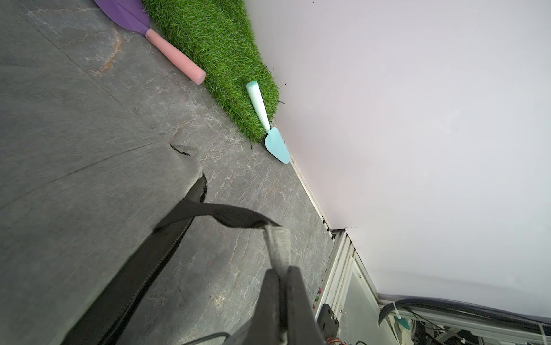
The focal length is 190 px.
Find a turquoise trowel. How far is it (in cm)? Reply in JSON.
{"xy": [274, 143], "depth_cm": 47.1}
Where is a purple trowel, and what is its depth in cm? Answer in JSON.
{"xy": [127, 12], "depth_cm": 30.1}
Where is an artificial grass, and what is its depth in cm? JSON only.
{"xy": [205, 26], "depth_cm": 36.2}
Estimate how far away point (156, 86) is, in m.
0.314
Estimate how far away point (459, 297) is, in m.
0.550
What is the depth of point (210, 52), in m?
0.353
